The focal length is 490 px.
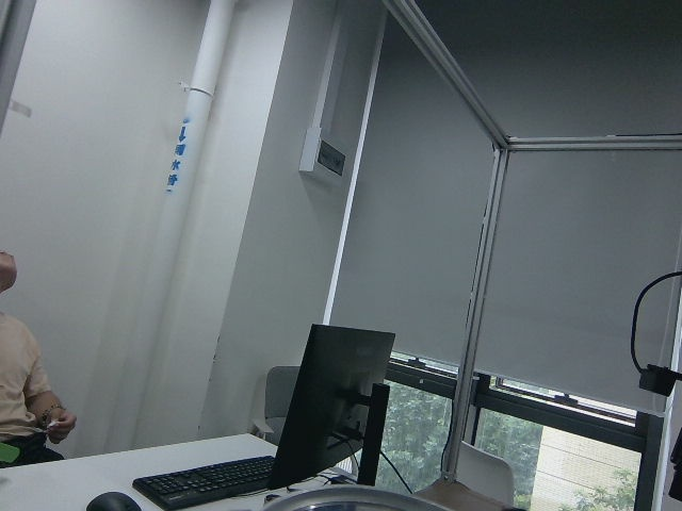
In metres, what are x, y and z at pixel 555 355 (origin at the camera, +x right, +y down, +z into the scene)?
(0.985, 0.448, 2.269)

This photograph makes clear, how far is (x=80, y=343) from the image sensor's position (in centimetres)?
221.1

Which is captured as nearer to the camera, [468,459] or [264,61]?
[468,459]

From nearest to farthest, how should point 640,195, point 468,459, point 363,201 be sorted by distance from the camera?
1. point 468,459
2. point 640,195
3. point 363,201

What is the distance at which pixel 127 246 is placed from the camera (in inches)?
91.87

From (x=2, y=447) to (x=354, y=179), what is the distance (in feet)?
7.50

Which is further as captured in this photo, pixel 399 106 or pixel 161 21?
pixel 399 106

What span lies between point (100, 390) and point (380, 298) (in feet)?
4.82

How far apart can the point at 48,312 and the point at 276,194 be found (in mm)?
1110

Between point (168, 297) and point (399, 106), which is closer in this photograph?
point (168, 297)

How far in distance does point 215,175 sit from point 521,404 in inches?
74.61

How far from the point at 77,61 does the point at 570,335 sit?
245.0 centimetres

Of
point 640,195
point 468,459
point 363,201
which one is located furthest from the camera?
point 363,201

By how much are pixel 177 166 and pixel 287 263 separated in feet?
2.29

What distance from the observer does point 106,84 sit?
7.088 feet

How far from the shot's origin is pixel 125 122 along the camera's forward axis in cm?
225.4

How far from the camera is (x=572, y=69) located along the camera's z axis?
250.8 centimetres

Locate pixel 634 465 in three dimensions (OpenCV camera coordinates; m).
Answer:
(1.311, 0.932, 2.199)

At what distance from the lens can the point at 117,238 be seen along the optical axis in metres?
2.29

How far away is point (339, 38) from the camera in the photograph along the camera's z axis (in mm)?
2618

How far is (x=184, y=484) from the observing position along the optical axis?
1.12 metres

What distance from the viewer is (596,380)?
2.17 metres

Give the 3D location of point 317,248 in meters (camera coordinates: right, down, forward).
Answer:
(-0.132, -0.049, 2.717)
